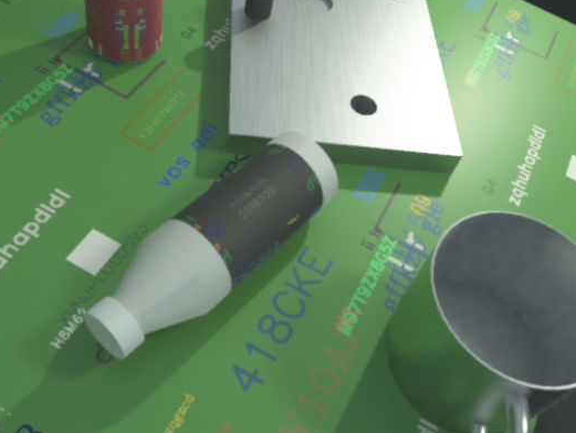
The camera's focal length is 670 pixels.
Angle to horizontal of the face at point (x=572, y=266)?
~90 degrees.

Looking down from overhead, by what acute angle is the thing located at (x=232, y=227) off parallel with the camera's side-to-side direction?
~50 degrees.

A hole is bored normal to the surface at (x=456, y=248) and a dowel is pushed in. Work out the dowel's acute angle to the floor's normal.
~90 degrees.

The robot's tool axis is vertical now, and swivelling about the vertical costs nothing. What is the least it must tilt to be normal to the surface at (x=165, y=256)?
~24 degrees.

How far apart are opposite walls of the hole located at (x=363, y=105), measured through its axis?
~2.0 cm.

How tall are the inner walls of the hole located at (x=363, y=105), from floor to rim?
~1.7 cm.

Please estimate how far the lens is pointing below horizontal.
~54 degrees.

